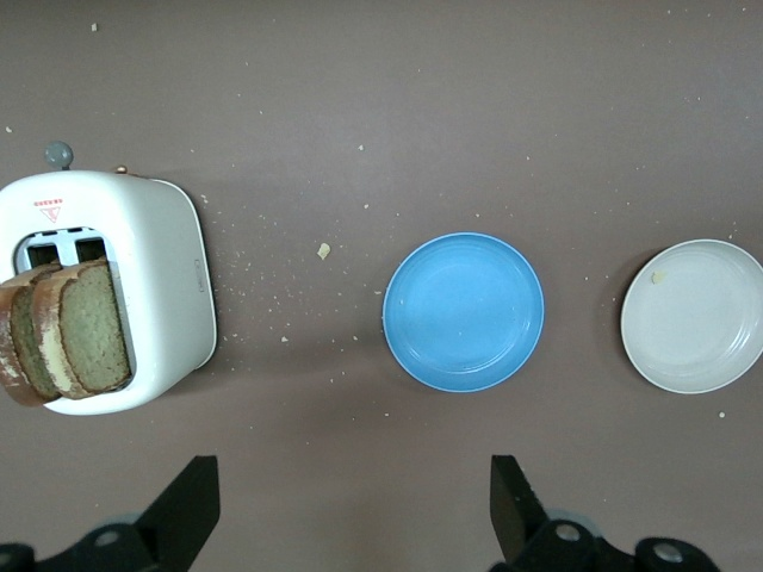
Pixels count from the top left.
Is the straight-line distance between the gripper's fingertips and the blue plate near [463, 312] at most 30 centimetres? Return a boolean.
false
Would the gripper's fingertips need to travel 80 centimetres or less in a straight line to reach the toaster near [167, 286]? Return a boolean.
true
